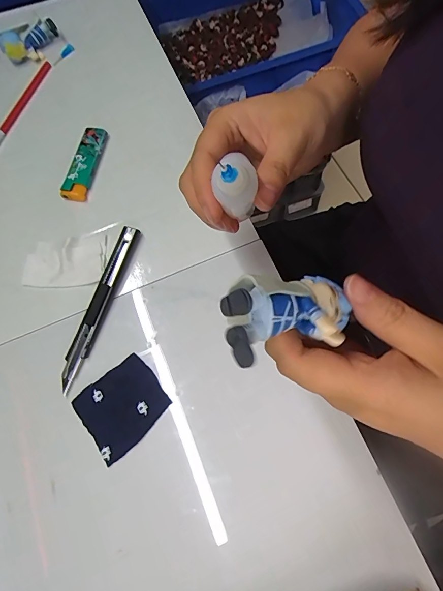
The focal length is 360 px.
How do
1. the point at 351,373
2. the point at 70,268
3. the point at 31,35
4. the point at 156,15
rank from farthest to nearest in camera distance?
the point at 156,15, the point at 31,35, the point at 70,268, the point at 351,373

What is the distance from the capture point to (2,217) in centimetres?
34.4

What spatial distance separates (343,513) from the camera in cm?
24.2

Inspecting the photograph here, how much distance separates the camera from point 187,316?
0.296m

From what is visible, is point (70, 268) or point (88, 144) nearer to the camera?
point (70, 268)

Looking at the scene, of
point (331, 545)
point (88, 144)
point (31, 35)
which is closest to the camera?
point (331, 545)

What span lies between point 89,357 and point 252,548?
0.178 metres

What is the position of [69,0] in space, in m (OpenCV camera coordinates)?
(-0.193, -0.374, 0.462)

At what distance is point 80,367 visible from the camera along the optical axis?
0.285 meters

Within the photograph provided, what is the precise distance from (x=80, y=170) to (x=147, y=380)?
207mm

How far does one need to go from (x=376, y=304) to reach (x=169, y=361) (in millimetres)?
175

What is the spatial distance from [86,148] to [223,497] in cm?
32.6

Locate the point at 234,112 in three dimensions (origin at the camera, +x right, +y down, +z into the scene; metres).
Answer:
(0.008, -0.109, 0.217)

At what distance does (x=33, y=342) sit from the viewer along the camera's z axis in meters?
0.301

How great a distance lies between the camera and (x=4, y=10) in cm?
43.5

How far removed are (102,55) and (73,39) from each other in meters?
0.044

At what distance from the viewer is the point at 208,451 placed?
26.3 centimetres

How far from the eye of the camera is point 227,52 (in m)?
0.959

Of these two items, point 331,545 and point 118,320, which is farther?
point 118,320

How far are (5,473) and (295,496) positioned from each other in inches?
8.36

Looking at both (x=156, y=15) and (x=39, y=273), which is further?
(x=156, y=15)

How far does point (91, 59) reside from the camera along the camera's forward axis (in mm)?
440

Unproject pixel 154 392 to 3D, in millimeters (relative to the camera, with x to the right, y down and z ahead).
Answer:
(-51, 74, 278)
